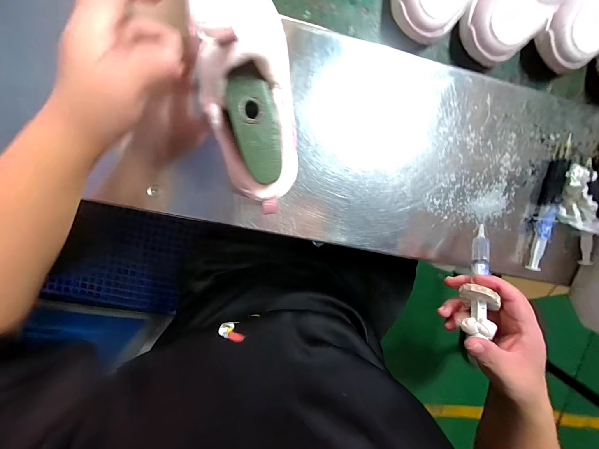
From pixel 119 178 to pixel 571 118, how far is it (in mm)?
575

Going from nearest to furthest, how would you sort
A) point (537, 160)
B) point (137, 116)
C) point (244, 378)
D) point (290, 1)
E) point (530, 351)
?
point (137, 116)
point (244, 378)
point (530, 351)
point (290, 1)
point (537, 160)

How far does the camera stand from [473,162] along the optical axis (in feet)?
1.106

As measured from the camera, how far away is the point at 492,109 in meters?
0.327

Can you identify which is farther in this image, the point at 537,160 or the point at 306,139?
the point at 537,160

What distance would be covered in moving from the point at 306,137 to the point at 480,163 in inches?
8.88

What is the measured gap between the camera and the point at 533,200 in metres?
0.362

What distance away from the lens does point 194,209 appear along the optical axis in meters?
0.378

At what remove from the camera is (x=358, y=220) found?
1.109 feet

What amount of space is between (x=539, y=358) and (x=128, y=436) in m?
0.359

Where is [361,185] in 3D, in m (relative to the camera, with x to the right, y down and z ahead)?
(0.077, -0.049, 0.330)

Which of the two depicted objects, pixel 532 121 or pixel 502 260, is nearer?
pixel 532 121

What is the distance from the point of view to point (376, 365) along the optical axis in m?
0.311

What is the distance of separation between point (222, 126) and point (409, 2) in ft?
0.899

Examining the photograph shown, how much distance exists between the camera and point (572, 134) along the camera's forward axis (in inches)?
13.46

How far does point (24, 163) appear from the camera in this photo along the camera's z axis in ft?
0.653

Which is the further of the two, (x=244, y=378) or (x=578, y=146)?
(x=578, y=146)

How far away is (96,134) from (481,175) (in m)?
0.413

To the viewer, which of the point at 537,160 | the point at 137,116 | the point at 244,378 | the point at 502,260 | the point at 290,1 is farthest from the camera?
the point at 502,260

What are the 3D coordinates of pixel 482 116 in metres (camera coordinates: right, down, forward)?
(0.227, -0.133, 0.327)

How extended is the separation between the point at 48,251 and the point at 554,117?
0.576 metres

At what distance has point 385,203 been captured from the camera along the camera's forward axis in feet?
1.108

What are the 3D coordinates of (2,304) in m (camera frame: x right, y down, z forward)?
(-0.230, 0.062, 0.205)
